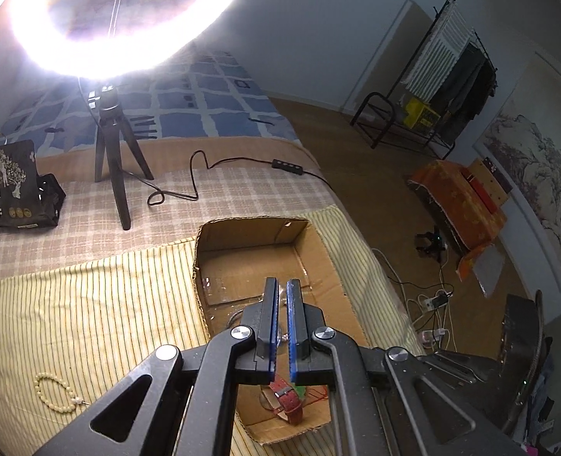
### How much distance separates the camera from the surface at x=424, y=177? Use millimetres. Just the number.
1407

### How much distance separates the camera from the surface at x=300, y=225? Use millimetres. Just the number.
350

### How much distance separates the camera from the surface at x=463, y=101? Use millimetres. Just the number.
1365

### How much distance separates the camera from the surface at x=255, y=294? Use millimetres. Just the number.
309

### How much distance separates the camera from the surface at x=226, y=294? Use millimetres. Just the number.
294

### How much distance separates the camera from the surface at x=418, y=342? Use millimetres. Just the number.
372

